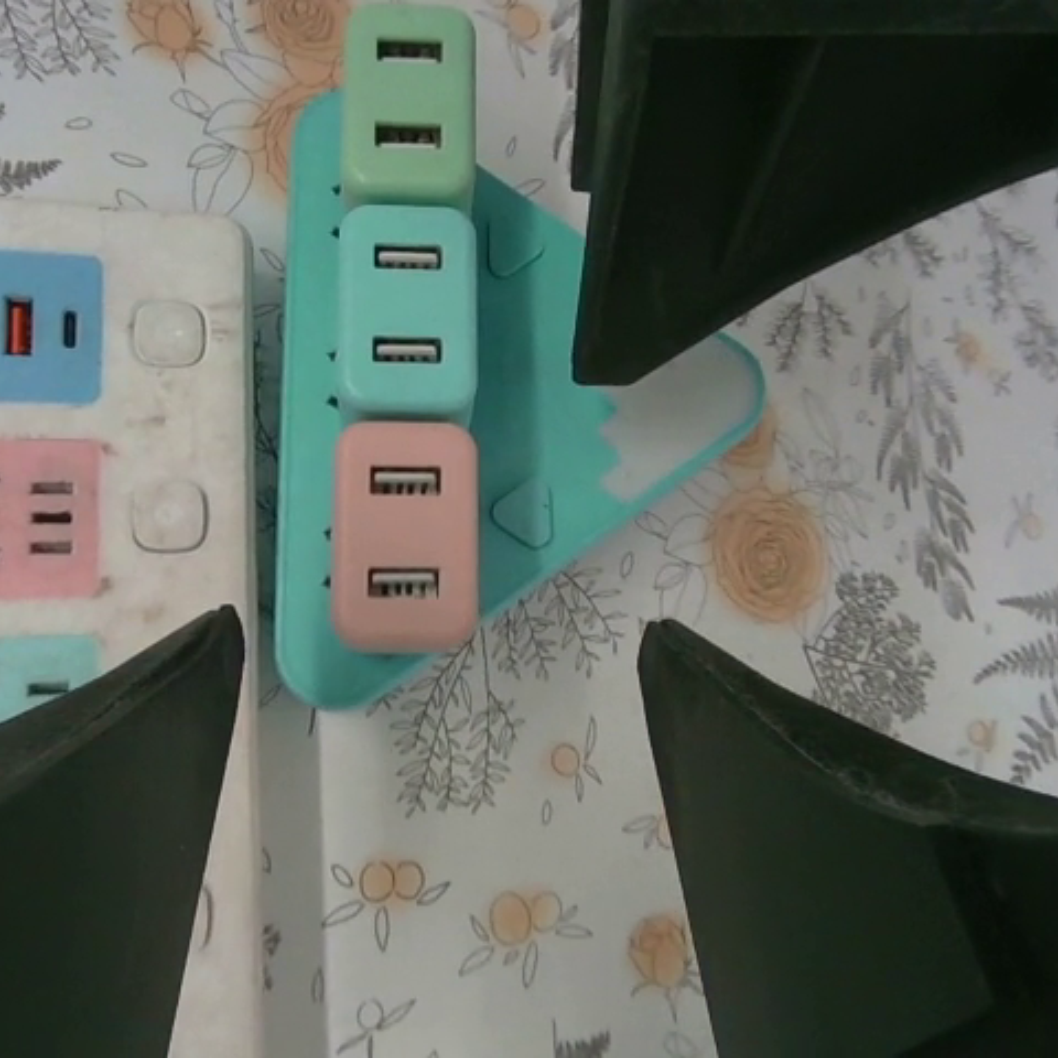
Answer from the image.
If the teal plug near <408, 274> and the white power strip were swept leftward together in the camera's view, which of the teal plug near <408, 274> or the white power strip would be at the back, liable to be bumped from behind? the teal plug
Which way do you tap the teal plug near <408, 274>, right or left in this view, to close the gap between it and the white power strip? left
